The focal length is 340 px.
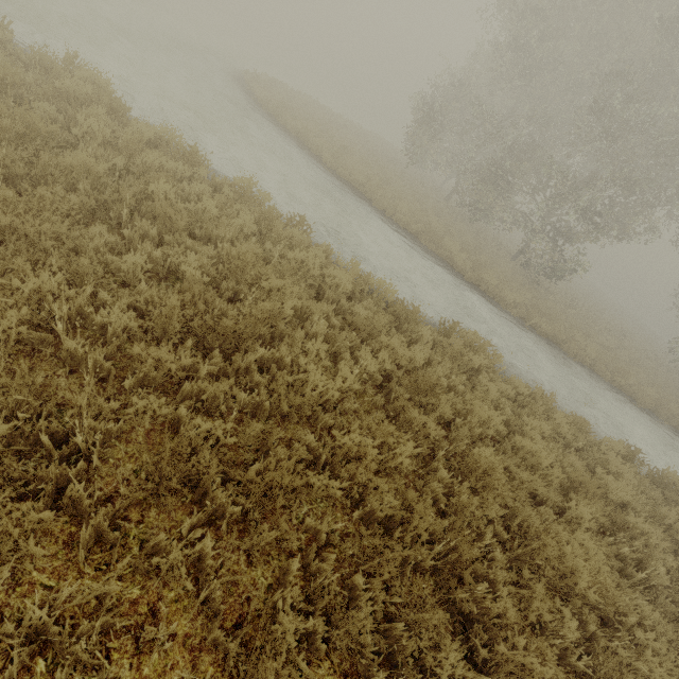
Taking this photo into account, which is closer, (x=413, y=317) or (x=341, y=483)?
(x=341, y=483)

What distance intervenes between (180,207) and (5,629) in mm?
5364

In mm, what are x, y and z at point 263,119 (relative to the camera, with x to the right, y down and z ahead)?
(-3542, -10279, 15852)

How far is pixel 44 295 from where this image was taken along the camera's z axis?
11.5 ft

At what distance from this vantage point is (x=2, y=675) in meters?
1.92

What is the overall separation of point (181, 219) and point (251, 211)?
2270mm

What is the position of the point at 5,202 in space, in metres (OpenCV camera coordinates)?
(-3.52, -1.45, 3.58)

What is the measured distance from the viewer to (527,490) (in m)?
5.00

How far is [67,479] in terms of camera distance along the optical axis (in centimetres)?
256

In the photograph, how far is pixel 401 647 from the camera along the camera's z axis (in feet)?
9.42

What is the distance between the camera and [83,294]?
348 centimetres

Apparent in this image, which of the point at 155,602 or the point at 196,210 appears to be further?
the point at 196,210

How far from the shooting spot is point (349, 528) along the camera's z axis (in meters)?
3.62

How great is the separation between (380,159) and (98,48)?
1565cm

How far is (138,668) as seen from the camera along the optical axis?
2189 mm

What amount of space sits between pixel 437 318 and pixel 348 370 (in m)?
5.50

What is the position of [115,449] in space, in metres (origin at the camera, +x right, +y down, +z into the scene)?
(-1.99, 0.97, 3.00)

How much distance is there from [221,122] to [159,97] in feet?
6.85

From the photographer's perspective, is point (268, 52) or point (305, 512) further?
point (268, 52)

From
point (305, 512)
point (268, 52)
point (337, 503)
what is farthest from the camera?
point (268, 52)

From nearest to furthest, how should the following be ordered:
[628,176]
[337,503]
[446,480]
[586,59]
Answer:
[337,503] < [446,480] < [628,176] < [586,59]
